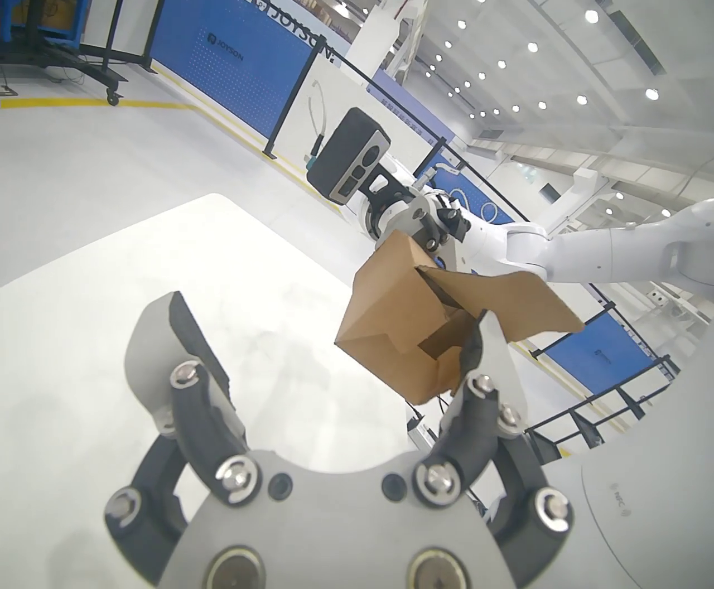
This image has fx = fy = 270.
Question: Depth check: is the spot at pixel (x=57, y=256) in front of the spot at pixel (x=592, y=195) from the camera's point of view? Return JSON.
Answer: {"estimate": true}

Question: Depth check: is the spot at pixel (x=401, y=544) in front of the spot at pixel (x=461, y=23) from the camera's point of view? Return JSON.
Answer: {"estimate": true}

Question: Depth check: is the spot at pixel (x=427, y=365) in front of the spot at pixel (x=603, y=246) from the camera's point of view? Return JSON.
Answer: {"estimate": true}

Question: How far is the spot at pixel (x=515, y=513) from where the picture was taken? I need it in mm. Return JSON.
Answer: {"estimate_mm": 63}

Question: What's the as-the-crow-flies distance from the spot at pixel (x=515, y=513) to the spot at pixel (x=461, y=23)? I need it in mm. Return JSON.
Answer: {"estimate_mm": 6538}

Question: Estimate the real-world distance between the spot at pixel (x=427, y=365) and the spot at pixel (x=57, y=256). I need it in mm. Return JSON.
Answer: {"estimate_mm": 1306}

